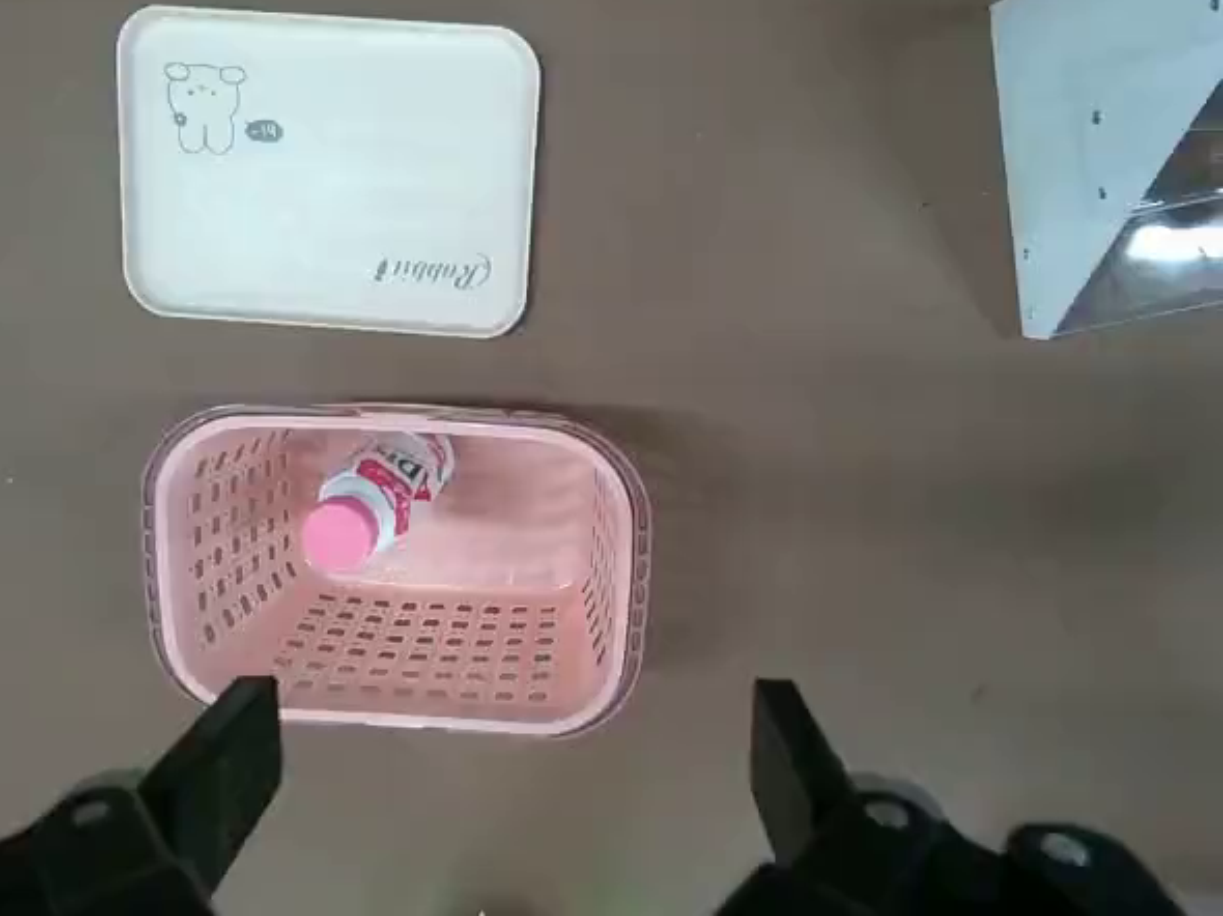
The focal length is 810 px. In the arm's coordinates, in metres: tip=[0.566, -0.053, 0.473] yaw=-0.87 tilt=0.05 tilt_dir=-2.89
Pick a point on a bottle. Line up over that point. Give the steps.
Bottle: pixel (401, 471)
Spot straight below the gripper: (569, 425)
Gap right in the image ≈ -0.106 m
Gap up in the image ≈ -0.033 m
Image right, in the arm's axes = (cos(yaw), sin(yaw)) = (cos(-0.87), sin(-0.87)) = (0.645, -0.764)
Image up, in the arm's axes = (-sin(yaw), cos(yaw)) = (0.764, 0.645)
Move = gap right · image right + gap up · image up = -0.106 · (0.645, -0.764) + (-0.033) · (0.764, 0.645) = (-0.094, 0.060) m
New position = tip + move = (0.566, -0.053) + (-0.094, 0.060) = (0.472, 0.007) m
Length of the move = √((-0.094)² + 0.060²) = 0.112 m
Lined up already (within 0.02 m)? 0.112 ≥ 0.02, so no
